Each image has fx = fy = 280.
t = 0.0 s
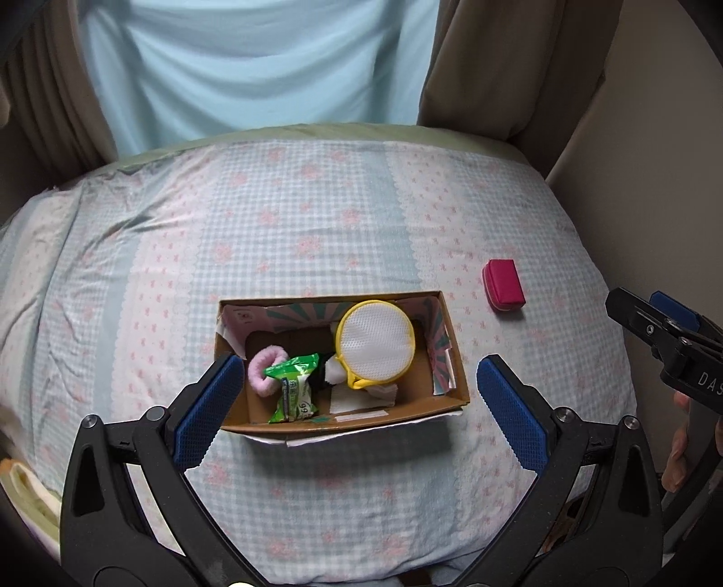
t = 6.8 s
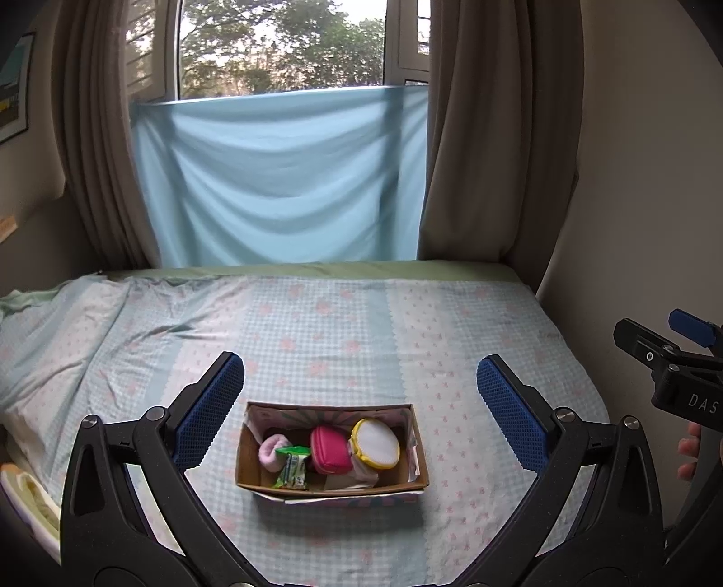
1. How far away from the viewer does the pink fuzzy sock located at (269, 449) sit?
About 458 mm.
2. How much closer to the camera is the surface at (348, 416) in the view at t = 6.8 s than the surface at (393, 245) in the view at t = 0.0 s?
87 mm.
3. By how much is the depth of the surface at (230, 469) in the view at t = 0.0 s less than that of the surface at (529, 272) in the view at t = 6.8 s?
715 mm.
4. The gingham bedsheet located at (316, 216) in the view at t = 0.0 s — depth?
About 607 mm.
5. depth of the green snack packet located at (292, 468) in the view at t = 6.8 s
About 419 mm.
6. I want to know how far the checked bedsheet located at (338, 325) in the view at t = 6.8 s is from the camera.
About 843 mm.
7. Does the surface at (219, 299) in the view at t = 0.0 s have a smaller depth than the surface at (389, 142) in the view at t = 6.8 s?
Yes.
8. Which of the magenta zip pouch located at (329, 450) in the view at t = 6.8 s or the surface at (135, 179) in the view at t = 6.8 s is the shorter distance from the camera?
The magenta zip pouch located at (329, 450) in the view at t = 6.8 s.
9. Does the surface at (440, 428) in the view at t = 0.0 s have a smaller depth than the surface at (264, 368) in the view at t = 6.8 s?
Yes.
